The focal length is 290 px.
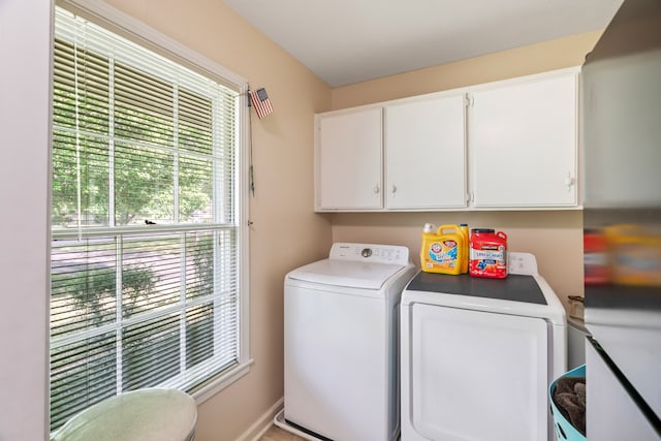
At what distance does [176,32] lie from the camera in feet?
4.39

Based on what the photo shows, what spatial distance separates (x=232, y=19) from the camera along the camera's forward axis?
1635mm

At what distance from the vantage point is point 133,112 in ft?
3.94

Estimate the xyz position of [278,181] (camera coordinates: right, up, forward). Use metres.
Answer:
(-0.37, 0.28, 2.01)

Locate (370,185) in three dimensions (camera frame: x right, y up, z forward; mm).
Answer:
(309, 273, 2225)

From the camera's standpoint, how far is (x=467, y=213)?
2.21 metres

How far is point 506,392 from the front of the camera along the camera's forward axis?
52.8 inches

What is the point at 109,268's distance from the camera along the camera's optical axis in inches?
44.5

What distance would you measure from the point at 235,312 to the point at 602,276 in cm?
164

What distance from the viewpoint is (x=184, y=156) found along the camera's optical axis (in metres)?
1.41

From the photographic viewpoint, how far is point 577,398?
879 mm

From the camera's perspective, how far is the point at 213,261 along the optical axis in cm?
158

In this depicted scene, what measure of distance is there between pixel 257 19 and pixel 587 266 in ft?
6.48

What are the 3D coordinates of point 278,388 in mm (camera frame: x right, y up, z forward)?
(-368, -1187, 2018)

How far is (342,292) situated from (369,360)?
1.31ft

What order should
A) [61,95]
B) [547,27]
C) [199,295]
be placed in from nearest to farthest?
[61,95], [199,295], [547,27]

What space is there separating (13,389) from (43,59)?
55 centimetres

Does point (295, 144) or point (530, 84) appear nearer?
point (530, 84)

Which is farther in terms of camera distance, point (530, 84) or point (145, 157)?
point (530, 84)

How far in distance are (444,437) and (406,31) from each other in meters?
2.36

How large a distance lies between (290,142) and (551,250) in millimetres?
2006

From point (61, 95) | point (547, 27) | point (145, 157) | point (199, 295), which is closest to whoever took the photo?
point (61, 95)

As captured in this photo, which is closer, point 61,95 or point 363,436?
point 61,95
